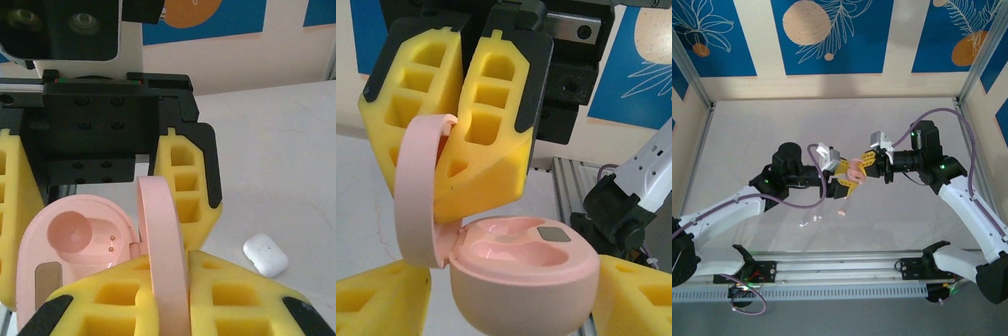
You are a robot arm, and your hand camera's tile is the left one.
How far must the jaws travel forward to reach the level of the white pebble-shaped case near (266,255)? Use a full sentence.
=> Along where the gripper points, the separation between its tips and the white pebble-shaped case near (266,255) is 22.0 cm.
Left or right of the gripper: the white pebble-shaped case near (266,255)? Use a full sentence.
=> Relative to my fingers, the white pebble-shaped case near (266,255) is on my right.
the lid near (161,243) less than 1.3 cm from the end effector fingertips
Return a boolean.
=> false
